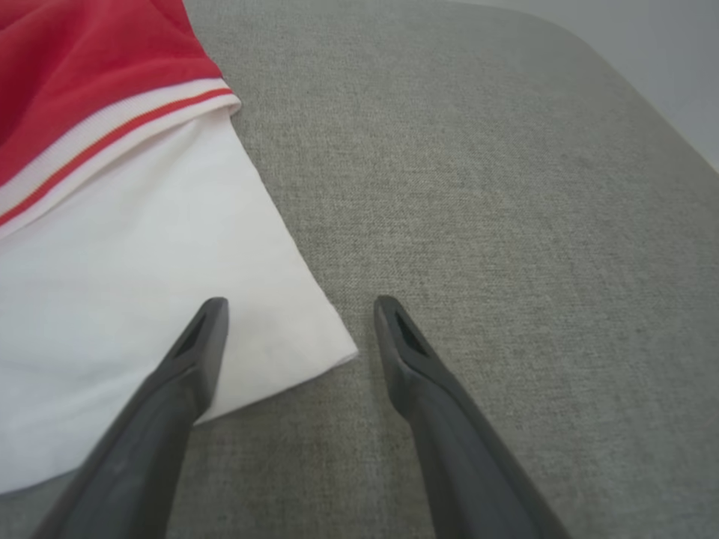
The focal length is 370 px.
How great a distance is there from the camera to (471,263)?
0.14 metres

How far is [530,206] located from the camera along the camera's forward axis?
158mm

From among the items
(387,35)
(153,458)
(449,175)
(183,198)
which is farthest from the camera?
(387,35)

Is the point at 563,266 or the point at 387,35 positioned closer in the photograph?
the point at 563,266

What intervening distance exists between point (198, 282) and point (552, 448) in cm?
10.8

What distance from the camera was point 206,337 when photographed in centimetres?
8.5

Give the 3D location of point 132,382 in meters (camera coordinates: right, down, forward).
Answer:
(-0.057, 0.029, 0.087)

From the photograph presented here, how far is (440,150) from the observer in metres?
0.17

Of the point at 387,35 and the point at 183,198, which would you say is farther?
the point at 387,35

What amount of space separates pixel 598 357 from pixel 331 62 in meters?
0.18

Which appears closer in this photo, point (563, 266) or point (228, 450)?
point (228, 450)

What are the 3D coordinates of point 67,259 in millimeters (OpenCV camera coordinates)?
(-84, -3, 96)

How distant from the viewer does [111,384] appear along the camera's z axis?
0.09 metres

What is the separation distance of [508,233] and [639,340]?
0.05 meters

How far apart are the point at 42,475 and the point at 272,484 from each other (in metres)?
0.05

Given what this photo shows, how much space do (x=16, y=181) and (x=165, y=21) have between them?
0.265ft

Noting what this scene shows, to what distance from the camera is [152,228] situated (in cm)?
10.9

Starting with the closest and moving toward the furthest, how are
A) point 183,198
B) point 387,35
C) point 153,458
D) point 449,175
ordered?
point 153,458 < point 183,198 < point 449,175 < point 387,35

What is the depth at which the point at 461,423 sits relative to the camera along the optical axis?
0.07 metres

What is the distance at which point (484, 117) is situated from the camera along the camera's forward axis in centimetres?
19.3

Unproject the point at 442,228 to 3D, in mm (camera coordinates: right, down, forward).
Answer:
(30, -15, 141)

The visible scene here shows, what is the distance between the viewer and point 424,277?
0.415ft
